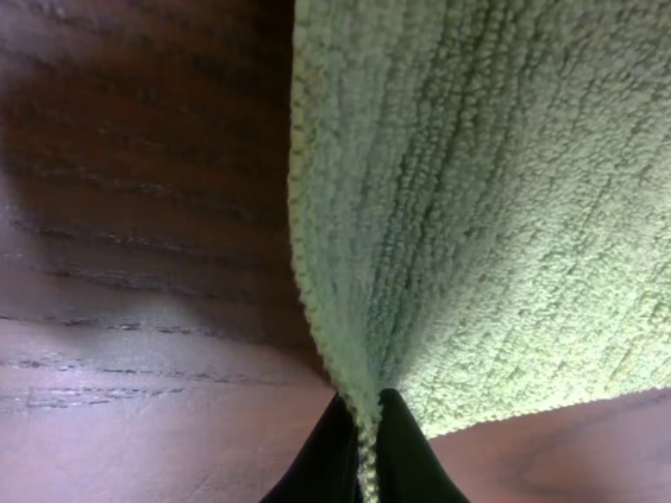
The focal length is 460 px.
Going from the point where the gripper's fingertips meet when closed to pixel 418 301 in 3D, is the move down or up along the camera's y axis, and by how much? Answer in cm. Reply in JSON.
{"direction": "up", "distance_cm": 2.4}

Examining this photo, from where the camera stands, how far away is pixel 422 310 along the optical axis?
8.8 cm

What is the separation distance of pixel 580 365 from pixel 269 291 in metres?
0.088

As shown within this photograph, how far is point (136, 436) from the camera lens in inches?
3.53

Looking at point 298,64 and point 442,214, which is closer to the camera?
point 298,64

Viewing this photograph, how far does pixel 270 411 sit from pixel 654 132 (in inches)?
3.63

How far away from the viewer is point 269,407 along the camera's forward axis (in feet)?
0.315

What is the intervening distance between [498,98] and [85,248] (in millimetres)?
63

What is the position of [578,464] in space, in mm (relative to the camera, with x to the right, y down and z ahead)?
(96, 84, 172)

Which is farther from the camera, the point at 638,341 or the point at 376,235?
the point at 638,341

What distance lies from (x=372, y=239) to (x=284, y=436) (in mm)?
55

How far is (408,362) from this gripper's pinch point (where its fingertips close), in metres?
0.015

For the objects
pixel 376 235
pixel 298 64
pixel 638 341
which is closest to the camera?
pixel 298 64

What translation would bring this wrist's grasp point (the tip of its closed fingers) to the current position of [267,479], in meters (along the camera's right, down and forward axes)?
(-0.022, 0.022, 0.017)

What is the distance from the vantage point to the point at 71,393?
79 mm

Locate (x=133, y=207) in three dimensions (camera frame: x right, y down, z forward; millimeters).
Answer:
(-27, -6, 63)

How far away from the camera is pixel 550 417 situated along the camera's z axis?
13.9 cm

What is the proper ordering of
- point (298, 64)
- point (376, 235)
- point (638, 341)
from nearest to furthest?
point (298, 64), point (376, 235), point (638, 341)

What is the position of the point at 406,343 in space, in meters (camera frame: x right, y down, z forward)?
(0.015, 0.019, 0.092)

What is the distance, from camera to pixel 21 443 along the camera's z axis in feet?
0.270

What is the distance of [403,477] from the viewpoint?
5.9cm

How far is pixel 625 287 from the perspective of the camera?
0.334 ft

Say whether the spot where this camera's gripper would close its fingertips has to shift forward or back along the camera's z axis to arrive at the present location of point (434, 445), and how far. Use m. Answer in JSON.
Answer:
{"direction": "forward", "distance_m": 0.034}

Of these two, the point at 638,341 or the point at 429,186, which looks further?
the point at 638,341

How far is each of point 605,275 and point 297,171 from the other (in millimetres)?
76

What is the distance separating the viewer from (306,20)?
0.054 m

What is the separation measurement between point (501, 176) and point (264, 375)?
58mm
